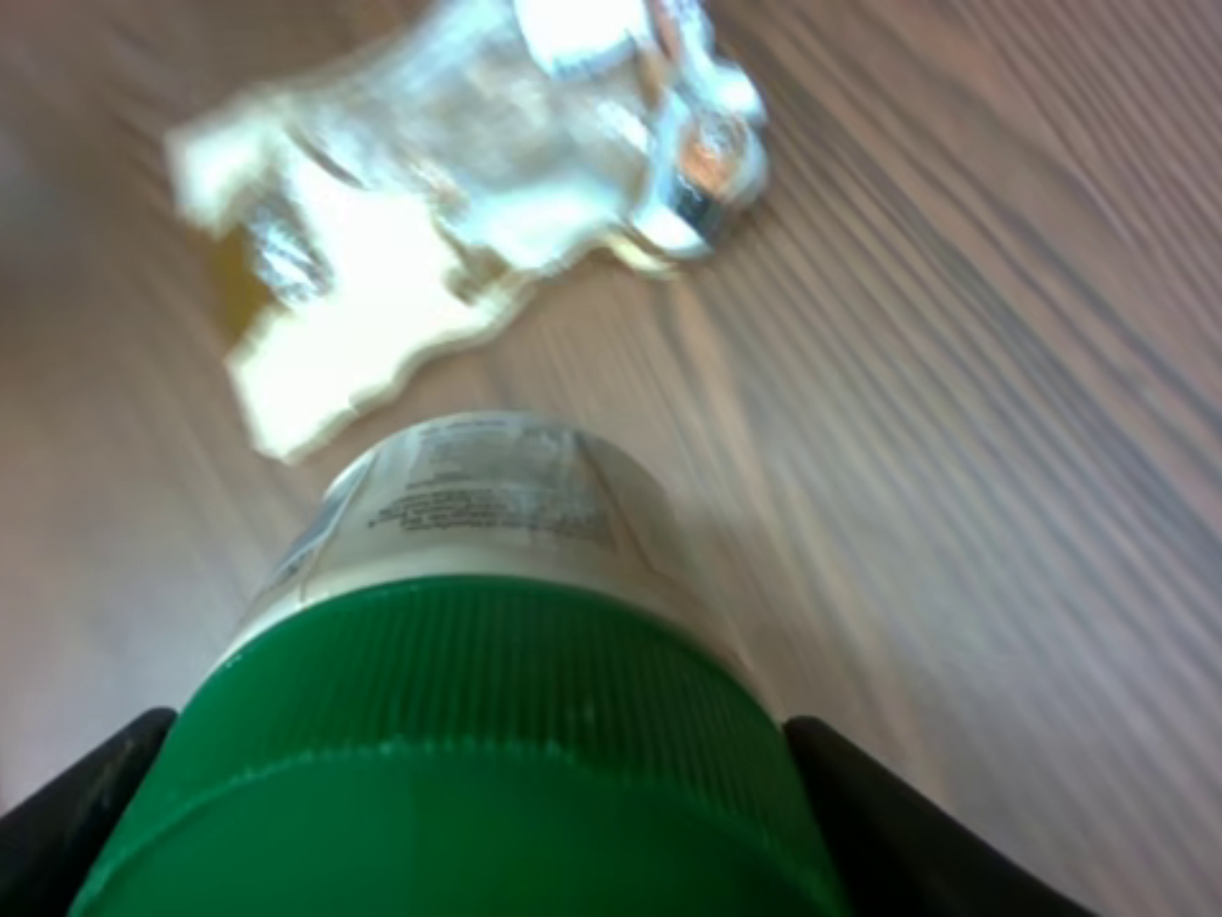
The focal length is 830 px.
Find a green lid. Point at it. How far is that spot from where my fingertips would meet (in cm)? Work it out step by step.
Where the fingertips would meet: at (502, 759), depth ≈ 9.5 cm
Green lid: at (469, 750), depth ≈ 6.4 cm
Forward = object depth − fingertip depth = 6.4 − 9.5 = -3.1 cm
Right of the fingertips ≈ -0.3 cm
Down from the fingertips ≈ -1.2 cm
Distance = √(forward² + right² + down²) = √((-3.1)² + (-0.3)² + (-1.2)²) = 3.3 cm
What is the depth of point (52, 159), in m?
0.391
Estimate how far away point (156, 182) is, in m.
0.368
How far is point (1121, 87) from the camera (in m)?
0.254
